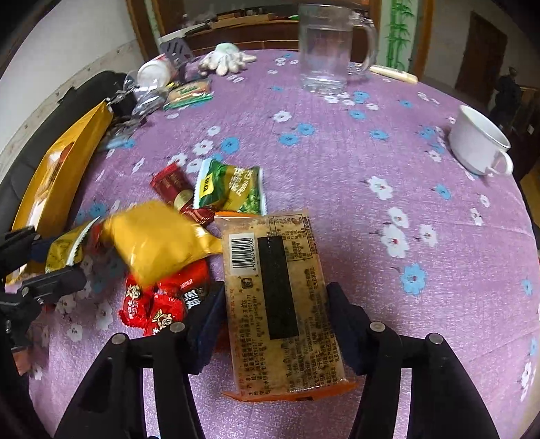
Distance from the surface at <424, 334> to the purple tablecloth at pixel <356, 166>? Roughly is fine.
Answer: 15 cm
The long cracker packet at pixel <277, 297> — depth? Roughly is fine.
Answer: 10 cm
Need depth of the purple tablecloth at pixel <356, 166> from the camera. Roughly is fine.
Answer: 18 cm
